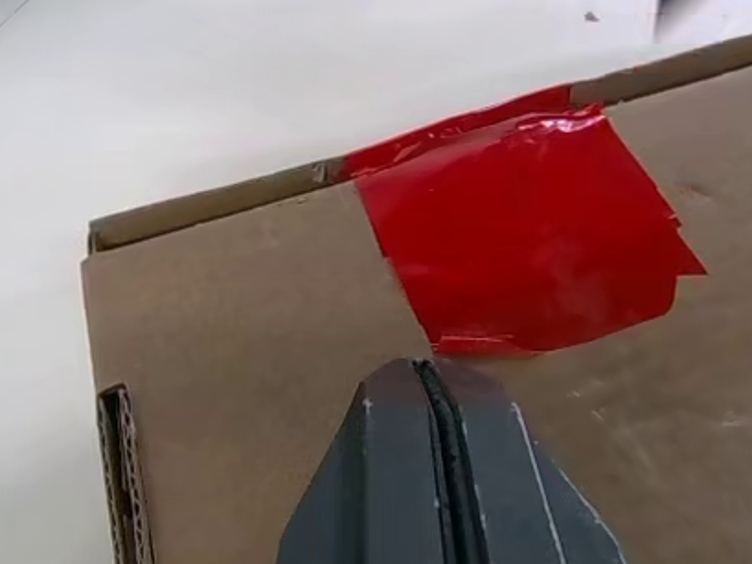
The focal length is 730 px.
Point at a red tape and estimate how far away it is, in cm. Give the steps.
Location: (526, 232)
Edges: (397, 275), (651, 181)
Size in pixels = sqrt((651 - 397)**2 + (275 - 181)**2) = 271 px
True size ~ 4.8 cm
Distance from the camera = focal length * true size / size in pixels = 730 * 4.8 / 271 = 12.9 cm
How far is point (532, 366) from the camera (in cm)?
10.8
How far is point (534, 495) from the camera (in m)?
0.065
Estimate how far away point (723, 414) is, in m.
0.101
